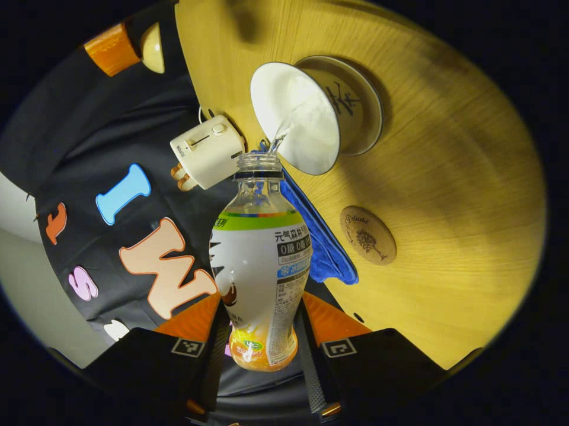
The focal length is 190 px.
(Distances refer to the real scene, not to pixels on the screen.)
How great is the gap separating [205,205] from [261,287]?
2.003 ft

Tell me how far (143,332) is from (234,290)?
2.26 inches

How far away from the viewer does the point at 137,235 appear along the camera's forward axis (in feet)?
1.821

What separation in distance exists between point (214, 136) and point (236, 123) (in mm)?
63

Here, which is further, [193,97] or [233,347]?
[193,97]

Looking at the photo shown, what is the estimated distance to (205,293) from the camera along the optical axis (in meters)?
0.551

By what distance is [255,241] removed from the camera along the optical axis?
8.4 cm

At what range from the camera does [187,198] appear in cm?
61.9

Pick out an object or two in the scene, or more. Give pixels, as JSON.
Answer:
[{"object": "blue towel", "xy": [323, 243]}, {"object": "tilted water bottle", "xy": [258, 267]}, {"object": "open teacup", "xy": [299, 118]}]

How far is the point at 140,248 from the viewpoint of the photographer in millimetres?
547

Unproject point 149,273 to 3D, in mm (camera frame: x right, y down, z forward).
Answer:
(-488, 253, 529)

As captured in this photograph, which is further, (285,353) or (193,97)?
(193,97)

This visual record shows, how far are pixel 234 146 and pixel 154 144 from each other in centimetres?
45.8

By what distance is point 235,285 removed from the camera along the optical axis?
8.6cm

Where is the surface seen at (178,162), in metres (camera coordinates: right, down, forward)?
(-0.379, -0.212, 0.585)

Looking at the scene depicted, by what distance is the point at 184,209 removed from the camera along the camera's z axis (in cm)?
61.2

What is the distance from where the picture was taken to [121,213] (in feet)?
1.818

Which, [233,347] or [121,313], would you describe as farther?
[121,313]
